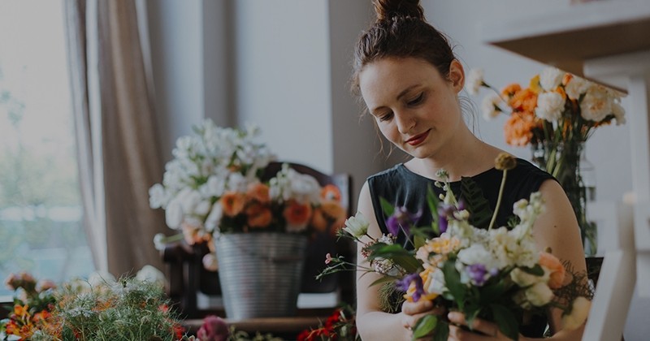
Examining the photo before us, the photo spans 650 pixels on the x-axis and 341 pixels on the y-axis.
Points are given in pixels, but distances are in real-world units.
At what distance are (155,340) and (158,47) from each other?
2.99 m

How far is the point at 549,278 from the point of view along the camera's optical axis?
1042mm

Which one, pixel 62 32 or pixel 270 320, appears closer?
pixel 270 320

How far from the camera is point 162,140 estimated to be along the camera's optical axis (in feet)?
13.7

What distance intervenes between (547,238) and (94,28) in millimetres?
2890

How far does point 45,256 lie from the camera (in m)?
3.78

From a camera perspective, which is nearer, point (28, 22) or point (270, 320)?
point (270, 320)

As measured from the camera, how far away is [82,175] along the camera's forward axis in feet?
12.7

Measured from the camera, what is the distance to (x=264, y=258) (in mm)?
2842

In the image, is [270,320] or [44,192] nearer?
[270,320]

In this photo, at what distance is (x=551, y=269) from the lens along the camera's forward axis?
3.41ft

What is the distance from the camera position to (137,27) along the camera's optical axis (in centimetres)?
410

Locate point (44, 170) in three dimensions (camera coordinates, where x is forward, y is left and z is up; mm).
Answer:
(3785, 1186, -2)

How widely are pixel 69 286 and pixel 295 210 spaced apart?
1226 millimetres

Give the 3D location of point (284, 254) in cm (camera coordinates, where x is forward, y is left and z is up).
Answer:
(287, 13, -27)

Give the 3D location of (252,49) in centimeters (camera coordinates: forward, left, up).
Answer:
(420, 34, 57)

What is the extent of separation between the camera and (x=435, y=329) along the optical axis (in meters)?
1.03

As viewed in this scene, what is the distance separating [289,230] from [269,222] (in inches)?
2.8

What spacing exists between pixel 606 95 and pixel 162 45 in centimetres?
252

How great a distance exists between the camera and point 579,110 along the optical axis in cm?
225

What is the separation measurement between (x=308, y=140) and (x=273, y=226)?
1.11 metres

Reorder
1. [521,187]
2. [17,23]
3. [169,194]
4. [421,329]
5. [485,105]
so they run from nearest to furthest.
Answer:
[421,329]
[521,187]
[485,105]
[169,194]
[17,23]

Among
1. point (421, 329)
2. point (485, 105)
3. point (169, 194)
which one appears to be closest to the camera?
point (421, 329)
